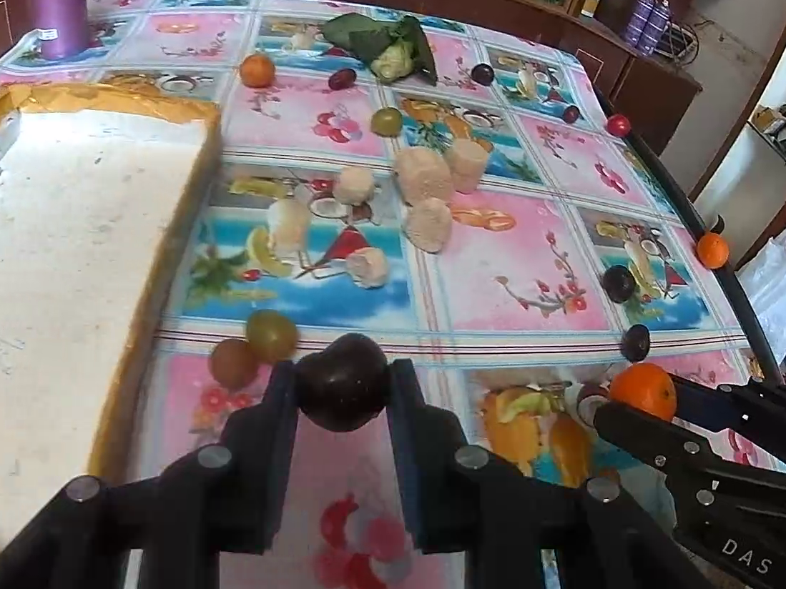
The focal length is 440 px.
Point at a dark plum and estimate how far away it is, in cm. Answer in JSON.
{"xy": [343, 390], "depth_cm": 10.9}
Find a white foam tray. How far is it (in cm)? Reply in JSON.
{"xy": [11, 281], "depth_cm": 19.9}
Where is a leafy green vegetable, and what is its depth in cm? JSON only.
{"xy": [396, 51], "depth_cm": 39.9}
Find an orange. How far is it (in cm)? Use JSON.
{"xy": [643, 392], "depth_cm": 14.6}
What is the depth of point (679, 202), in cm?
38.6
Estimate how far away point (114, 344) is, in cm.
19.0
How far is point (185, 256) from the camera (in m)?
0.235
